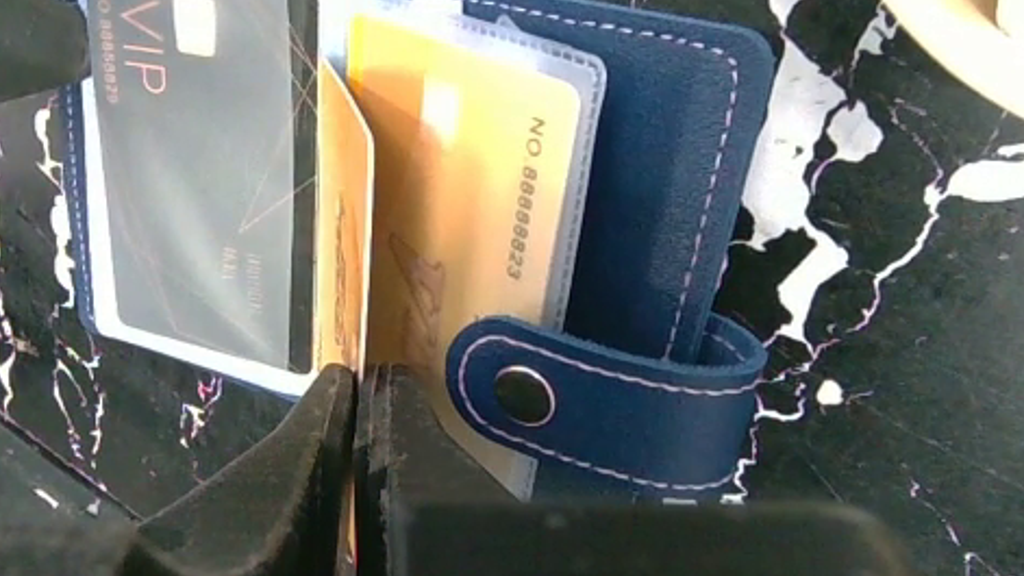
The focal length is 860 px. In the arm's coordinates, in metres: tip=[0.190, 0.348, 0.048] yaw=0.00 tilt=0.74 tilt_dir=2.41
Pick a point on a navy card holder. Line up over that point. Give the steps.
Navy card holder: pixel (631, 403)
Spot straight below the gripper: (411, 342)
Error right in the image ≈ 0.044 m
Error up in the image ≈ 0.003 m
Image right, in the arm's axes = (cos(yaw), sin(yaw)) = (cos(0.00), sin(0.00)) = (1.000, 0.000)
Image up, in the arm's axes = (-sin(yaw), cos(yaw)) = (0.000, 1.000)
Move = error right × image right + error up × image up = 0.044 × (1.000, 0.000) + 0.003 × (0.000, 1.000) = (0.044, 0.003) m
Goal = tip + move = (0.190, 0.348) + (0.044, 0.003) = (0.234, 0.351) m
Length of the move = √(0.044² + 0.003²) = 0.044 m
Lined up already (within 0.02 m)? 0.044 ≥ 0.02, so no
